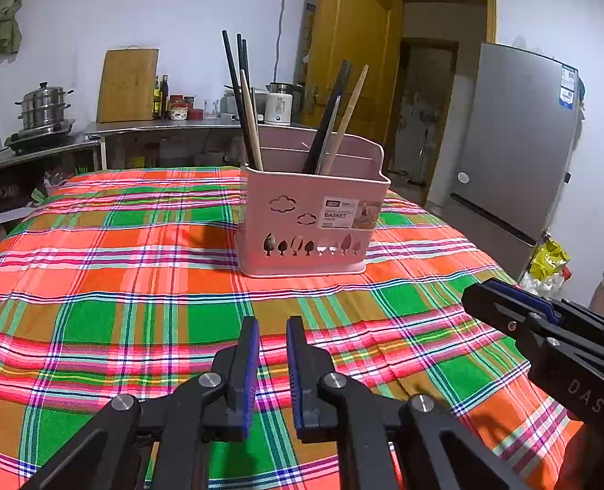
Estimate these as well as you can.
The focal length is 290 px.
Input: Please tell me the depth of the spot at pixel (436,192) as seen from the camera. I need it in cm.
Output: I'd say 297.6 cm.
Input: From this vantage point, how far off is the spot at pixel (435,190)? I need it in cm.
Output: I'd estimate 298.2 cm.
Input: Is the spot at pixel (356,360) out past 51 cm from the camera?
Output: no
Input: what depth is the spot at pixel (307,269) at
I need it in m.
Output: Around 0.303 m.
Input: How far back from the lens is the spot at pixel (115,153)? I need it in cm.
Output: About 123.5 cm.
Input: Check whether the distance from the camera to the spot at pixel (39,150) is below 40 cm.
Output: no
